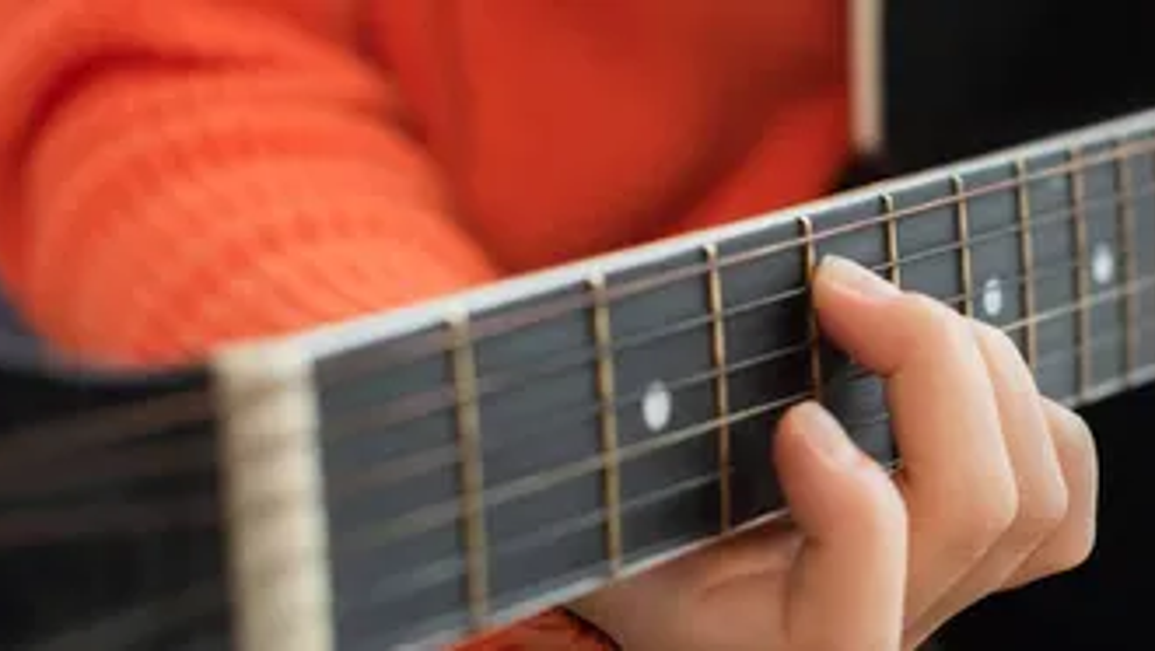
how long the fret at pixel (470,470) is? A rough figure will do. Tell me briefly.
Approximately 0.04 meters.
